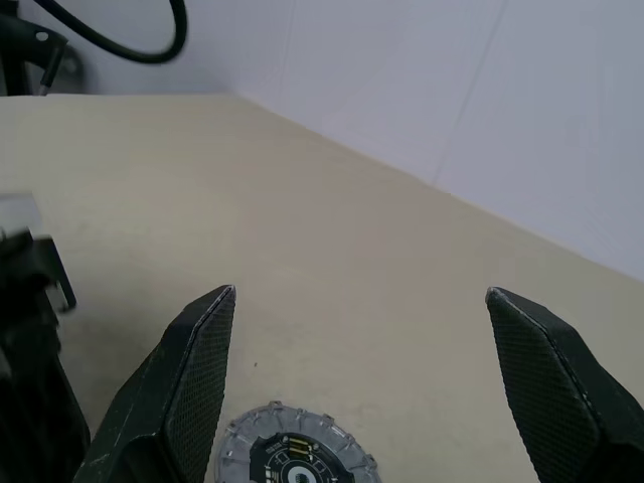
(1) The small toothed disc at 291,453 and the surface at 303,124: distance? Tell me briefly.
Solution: Best guess: 72.5 cm.
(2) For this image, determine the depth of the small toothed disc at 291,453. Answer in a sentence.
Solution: The depth is 18.5 cm.
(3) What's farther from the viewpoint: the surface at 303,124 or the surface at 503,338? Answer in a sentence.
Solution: The surface at 303,124 is farther.
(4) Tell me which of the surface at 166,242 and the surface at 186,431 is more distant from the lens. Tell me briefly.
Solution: Probably the surface at 166,242.
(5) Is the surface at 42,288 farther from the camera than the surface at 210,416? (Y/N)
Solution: Y
